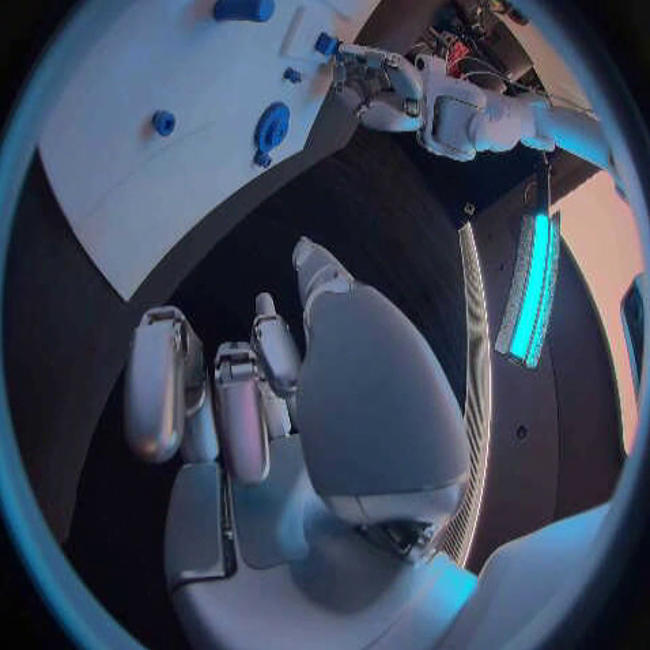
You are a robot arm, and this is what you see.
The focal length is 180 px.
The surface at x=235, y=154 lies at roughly 17.8 cm from the camera.
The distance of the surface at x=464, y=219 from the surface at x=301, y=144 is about 352.5 cm.
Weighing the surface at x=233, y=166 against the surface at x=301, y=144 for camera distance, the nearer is the surface at x=233, y=166.
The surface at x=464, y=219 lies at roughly 250.9 cm from the camera.
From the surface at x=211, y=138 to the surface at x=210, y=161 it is 2.6 cm.
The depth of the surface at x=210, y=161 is 14.7 cm.
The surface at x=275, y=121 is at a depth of 17.6 cm.
